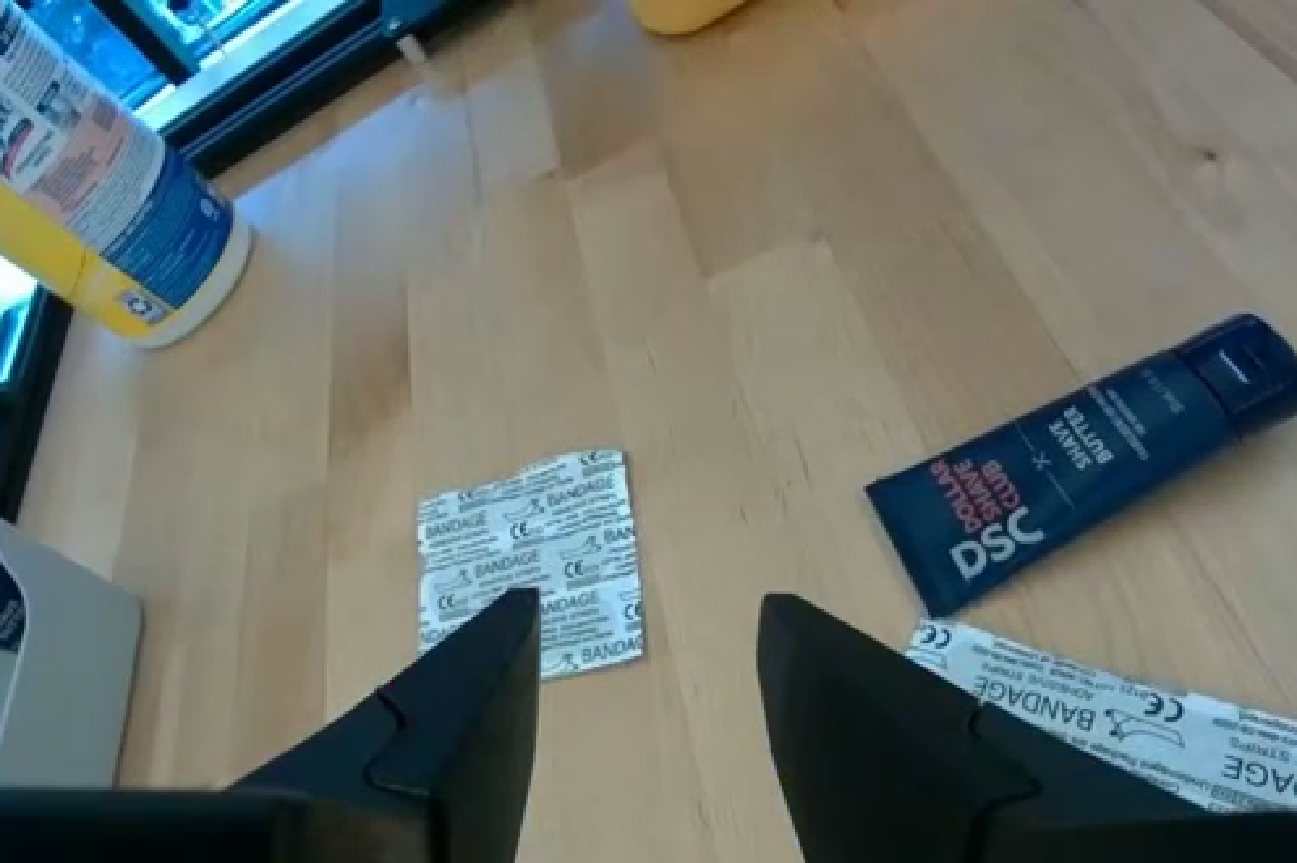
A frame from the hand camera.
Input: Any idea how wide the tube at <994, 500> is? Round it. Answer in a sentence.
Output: I'd put it at 3 cm.
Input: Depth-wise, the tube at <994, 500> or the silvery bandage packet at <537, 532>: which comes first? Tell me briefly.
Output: The tube, it seems.
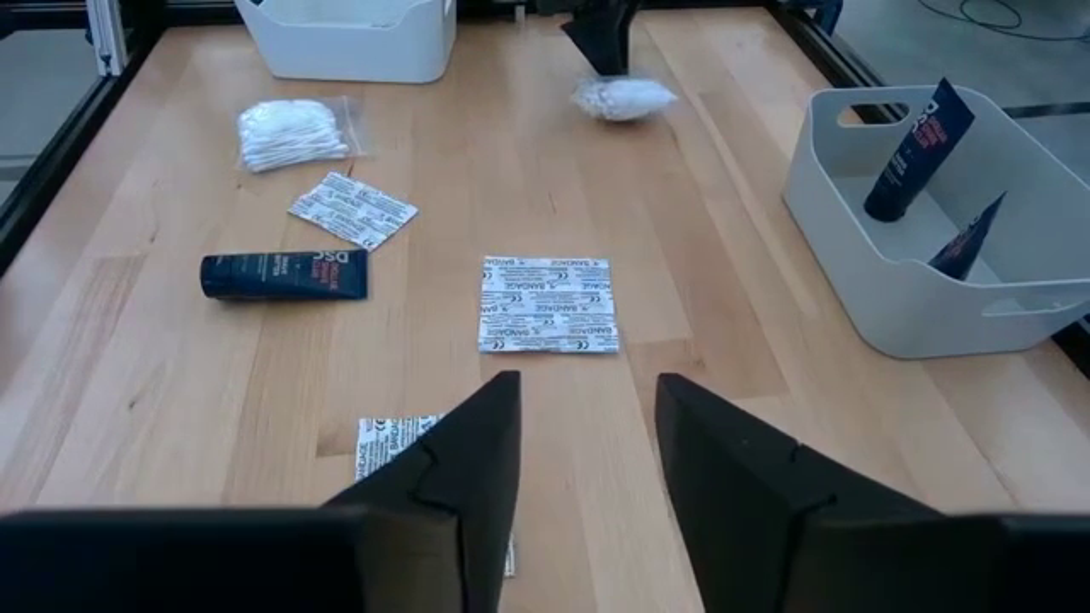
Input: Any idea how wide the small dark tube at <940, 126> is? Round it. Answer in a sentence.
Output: I'd put it at 3 cm.
